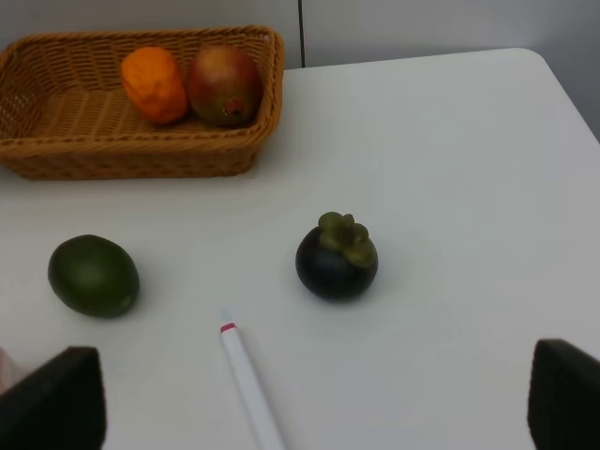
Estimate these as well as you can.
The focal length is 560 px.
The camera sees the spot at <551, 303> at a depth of 42.5 cm.
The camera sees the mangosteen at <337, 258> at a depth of 40.3 cm.
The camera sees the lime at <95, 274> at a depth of 40.6 cm.
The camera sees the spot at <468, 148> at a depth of 54.3 cm.
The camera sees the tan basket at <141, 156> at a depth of 50.3 cm.
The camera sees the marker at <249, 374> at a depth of 38.7 cm.
